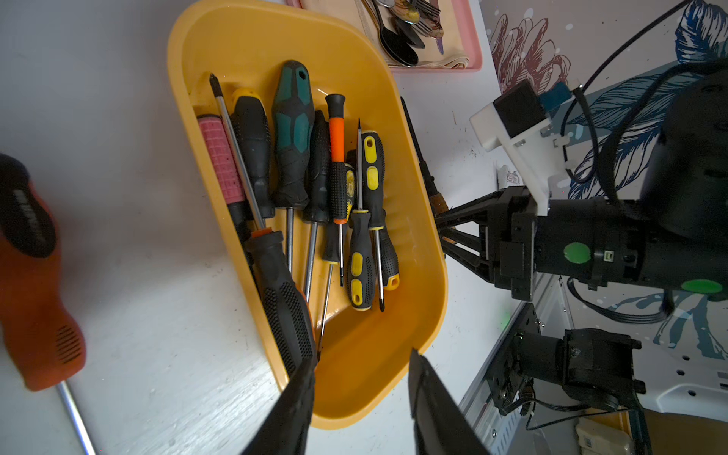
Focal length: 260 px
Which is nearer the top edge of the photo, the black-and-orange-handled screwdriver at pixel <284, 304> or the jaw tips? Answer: the black-and-orange-handled screwdriver at pixel <284, 304>
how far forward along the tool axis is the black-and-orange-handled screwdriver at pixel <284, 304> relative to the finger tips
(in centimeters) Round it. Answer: 6 cm
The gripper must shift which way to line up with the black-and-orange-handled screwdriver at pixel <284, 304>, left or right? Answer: left
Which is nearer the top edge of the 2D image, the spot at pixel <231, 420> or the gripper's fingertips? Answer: the gripper's fingertips
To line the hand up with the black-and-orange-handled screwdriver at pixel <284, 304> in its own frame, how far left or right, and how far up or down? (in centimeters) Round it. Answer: left 5 cm, down 3 cm
